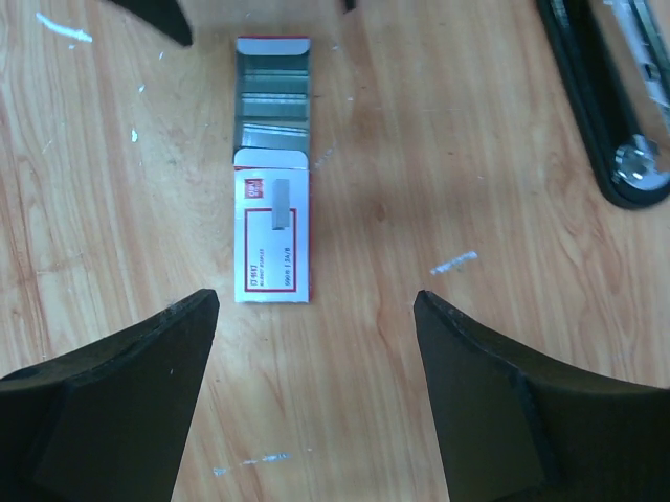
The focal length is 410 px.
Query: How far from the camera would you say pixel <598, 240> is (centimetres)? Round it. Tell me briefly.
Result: Roughly 22 cm from the viewpoint.
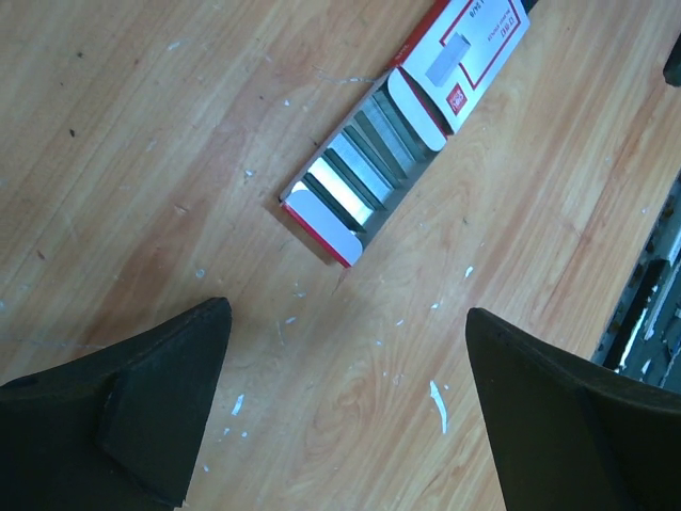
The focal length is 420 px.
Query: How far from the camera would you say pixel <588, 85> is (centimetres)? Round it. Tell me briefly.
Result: Roughly 23 cm from the viewpoint.
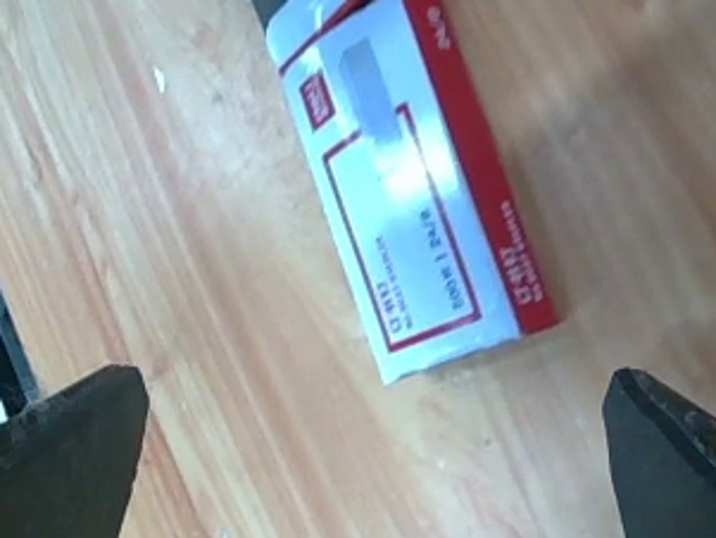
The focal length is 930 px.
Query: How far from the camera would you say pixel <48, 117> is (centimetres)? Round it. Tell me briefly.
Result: Roughly 30 cm from the viewpoint.
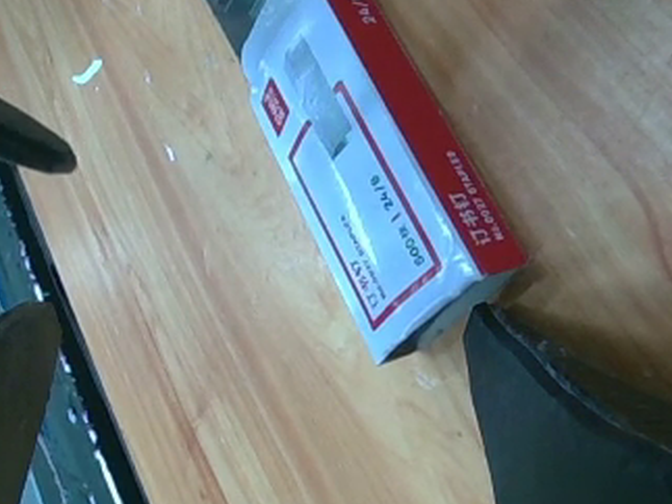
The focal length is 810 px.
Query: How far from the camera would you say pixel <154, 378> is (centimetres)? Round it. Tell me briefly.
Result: Roughly 29 cm from the viewpoint.
